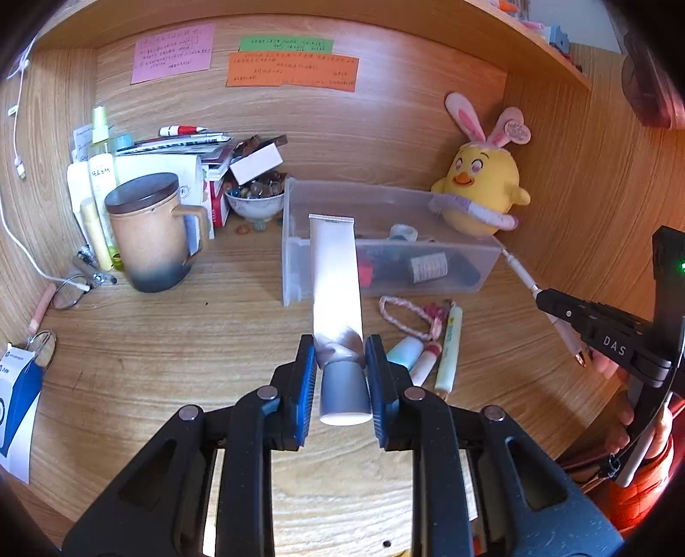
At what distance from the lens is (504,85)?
363mm

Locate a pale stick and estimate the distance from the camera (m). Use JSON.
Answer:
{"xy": [450, 347], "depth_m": 0.228}

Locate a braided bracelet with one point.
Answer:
(403,315)

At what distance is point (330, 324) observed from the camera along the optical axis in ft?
0.402

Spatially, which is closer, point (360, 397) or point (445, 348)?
point (360, 397)

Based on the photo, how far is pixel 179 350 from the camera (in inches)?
7.88

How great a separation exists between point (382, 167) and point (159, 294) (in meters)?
0.420

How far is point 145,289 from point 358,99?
423mm

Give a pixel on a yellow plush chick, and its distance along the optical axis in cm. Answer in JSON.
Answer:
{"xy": [482, 184], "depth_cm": 36.9}

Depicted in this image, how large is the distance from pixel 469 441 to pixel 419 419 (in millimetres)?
18

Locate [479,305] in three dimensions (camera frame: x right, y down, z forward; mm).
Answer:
(175, 36, 301)

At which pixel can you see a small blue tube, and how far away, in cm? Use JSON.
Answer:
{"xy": [407, 347], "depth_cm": 22.4}

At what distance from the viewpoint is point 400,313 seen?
27.7cm

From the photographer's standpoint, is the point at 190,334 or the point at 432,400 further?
the point at 190,334

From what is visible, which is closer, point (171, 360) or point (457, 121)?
point (171, 360)

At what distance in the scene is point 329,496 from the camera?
0.129m

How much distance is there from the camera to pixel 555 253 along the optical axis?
1.121ft

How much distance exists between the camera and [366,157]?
1.447 feet

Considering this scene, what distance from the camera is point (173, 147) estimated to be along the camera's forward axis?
0.253 meters

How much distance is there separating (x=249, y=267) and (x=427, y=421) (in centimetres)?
28.4

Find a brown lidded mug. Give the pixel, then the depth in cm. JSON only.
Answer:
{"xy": [148, 232], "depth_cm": 20.2}

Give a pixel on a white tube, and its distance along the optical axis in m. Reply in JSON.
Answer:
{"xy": [334, 274], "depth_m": 0.143}

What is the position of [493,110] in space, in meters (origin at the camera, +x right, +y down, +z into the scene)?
(0.318, -0.350, 0.403)
